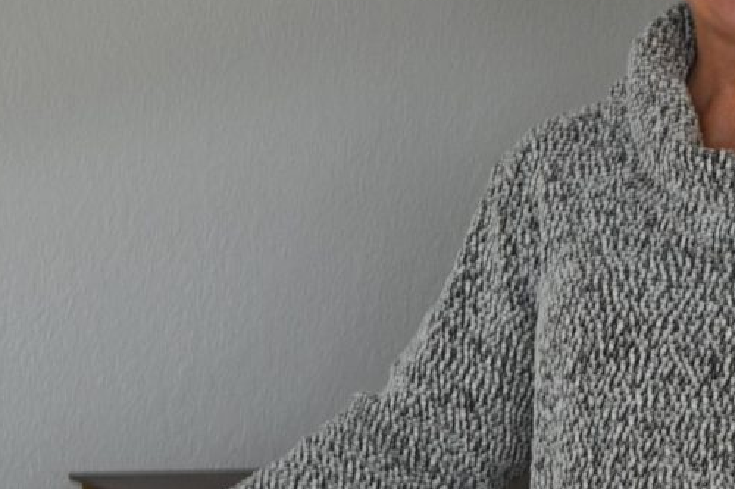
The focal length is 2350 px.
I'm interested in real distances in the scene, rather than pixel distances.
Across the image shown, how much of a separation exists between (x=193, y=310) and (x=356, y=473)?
0.37m

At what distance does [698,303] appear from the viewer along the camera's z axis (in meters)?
1.70

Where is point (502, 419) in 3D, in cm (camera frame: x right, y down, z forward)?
(11, 14, 186)

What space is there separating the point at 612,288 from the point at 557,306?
0.05 m

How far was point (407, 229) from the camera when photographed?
2223 mm

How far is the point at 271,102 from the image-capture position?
2.12 meters

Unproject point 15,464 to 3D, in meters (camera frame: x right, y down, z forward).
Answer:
(-0.30, 0.19, 2.03)

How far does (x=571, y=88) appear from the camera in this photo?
7.63 feet

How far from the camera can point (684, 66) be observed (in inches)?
72.7

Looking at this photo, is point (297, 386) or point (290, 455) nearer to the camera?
point (290, 455)

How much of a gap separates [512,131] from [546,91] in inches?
2.2

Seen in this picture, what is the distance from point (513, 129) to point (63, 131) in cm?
48

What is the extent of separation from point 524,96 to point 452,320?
1.56ft

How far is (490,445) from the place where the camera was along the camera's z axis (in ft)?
6.10

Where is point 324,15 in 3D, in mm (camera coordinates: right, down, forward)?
(-39, -208, 2137)

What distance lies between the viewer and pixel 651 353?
1.71 m

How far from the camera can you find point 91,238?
204 centimetres

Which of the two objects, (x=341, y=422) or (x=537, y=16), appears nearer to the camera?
(x=341, y=422)

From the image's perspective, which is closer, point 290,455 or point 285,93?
point 290,455

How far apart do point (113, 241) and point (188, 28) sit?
20 centimetres

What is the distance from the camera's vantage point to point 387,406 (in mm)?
1840
